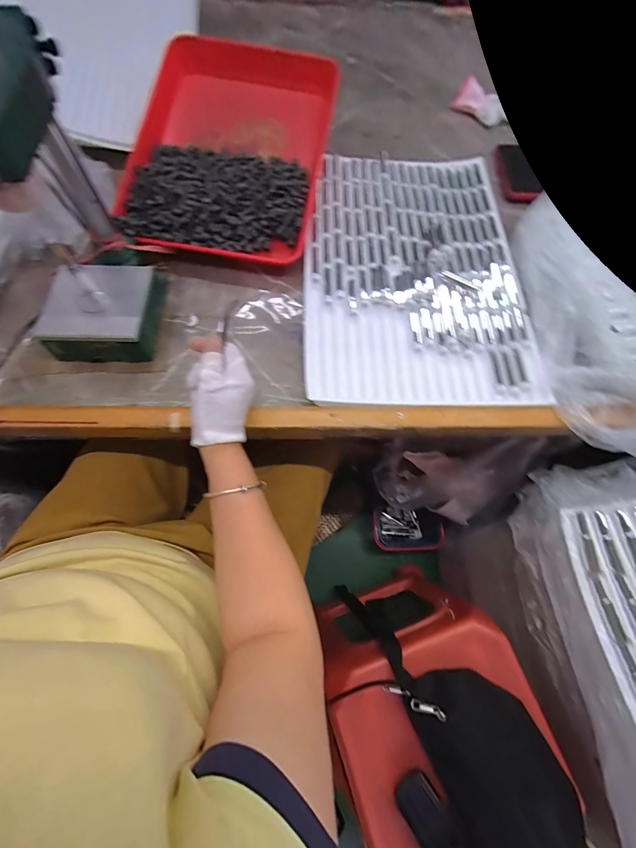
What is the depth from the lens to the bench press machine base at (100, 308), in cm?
45.1
